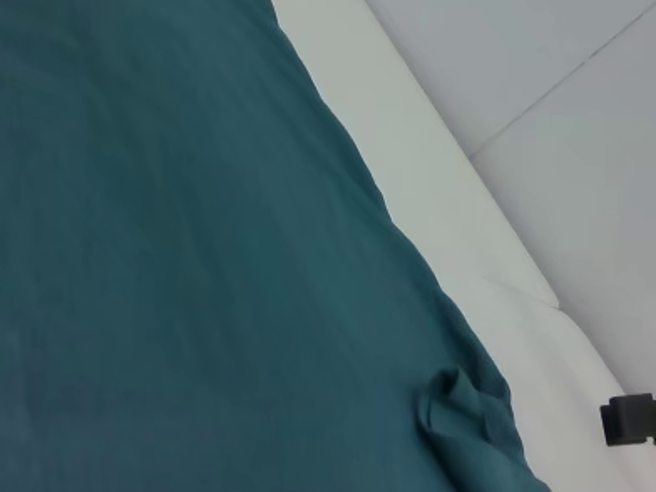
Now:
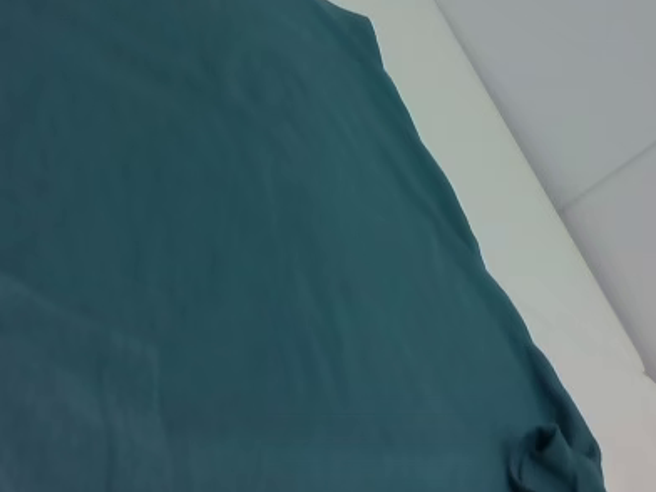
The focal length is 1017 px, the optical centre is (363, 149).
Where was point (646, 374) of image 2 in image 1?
[562, 308]
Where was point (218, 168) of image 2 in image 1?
[94, 141]
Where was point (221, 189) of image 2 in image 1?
[98, 163]
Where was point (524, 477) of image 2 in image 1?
[432, 422]
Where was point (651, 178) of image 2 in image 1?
[557, 117]
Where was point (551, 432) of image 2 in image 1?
[454, 375]
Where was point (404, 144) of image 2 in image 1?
[301, 102]
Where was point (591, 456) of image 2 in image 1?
[500, 394]
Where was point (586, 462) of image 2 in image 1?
[493, 402]
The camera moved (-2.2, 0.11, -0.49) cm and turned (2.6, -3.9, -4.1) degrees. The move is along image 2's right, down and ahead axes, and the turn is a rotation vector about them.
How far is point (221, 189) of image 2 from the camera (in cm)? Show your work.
Same point in image 1: (98, 163)
Lens distortion: small
Without the rotation = (98, 163) rotated by (-2.6, 3.9, 4.1) degrees = (168, 192)
Parallax in x = 168 - 221 = -53 px
Pixels from centre = 168 - 363 = -195 px
Depth = (focal length × move right - pixels from centre × move ahead) / parallax = (1017 × (-2.2) - (-195) × (-0.49)) / (-53) = (-2237.4 - 95.55) / (-53) = -2332.95 / (-53) = 44.0 cm
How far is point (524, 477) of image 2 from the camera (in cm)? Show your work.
Same point in image 1: (432, 422)
Lens distortion: small
Without the rotation = (432, 422) rotated by (-2.6, 3.9, 4.1) degrees = (482, 481)
Parallax in x = 482 - 524 = -42 px
Pixels from centre = 482 - 363 = 119 px
Depth = (focal length × move right - pixels from centre × move ahead) / parallax = (1017 × (-2.2) - 119 × (-0.49)) / (-42) = (-2237.4 - (-58.31)) / (-42) = -2179.09 / (-42) = 51.9 cm
